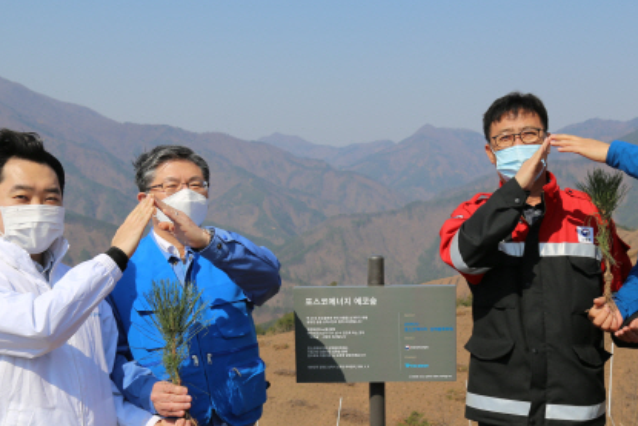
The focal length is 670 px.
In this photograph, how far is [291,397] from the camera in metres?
14.6

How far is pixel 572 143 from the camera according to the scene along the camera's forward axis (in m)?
2.55

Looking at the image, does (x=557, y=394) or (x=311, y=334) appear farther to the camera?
(x=311, y=334)

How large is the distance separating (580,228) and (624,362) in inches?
519

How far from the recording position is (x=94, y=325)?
2413 mm

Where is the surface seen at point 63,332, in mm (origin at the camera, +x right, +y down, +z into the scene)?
(-800, 379, 2136)

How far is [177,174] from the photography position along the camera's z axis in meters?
2.74

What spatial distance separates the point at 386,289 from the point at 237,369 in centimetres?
85

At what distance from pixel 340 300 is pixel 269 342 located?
15248 mm

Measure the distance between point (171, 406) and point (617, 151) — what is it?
1866 mm

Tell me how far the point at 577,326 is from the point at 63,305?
1.93m

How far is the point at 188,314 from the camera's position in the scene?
7.98 feet

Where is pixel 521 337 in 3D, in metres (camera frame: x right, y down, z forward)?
(0.83, 0.51, 2.70)

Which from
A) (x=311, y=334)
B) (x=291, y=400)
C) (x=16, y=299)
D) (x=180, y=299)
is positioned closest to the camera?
(x=16, y=299)

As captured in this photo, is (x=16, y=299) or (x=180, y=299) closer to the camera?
(x=16, y=299)

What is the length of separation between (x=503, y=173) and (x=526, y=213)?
21cm

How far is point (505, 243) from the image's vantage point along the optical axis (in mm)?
2765

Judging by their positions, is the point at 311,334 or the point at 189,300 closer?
the point at 189,300

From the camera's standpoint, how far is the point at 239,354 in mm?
2704

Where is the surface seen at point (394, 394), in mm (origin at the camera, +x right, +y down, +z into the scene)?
(1617, 3899, 14197)

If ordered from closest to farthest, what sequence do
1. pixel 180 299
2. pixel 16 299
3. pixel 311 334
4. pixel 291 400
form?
pixel 16 299, pixel 180 299, pixel 311 334, pixel 291 400

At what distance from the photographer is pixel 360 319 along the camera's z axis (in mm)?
3164

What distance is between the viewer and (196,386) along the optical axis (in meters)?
2.60
